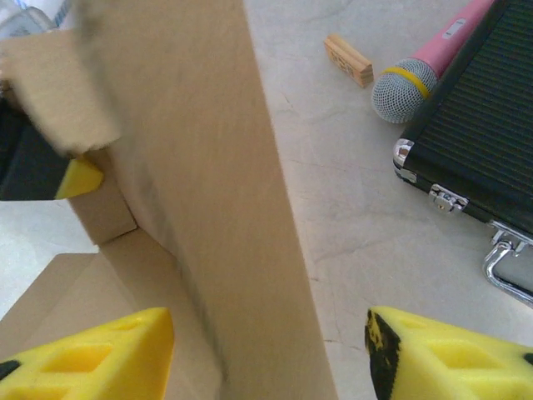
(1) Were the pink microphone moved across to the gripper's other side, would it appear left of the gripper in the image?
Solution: Yes
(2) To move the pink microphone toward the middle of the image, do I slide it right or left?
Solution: Left
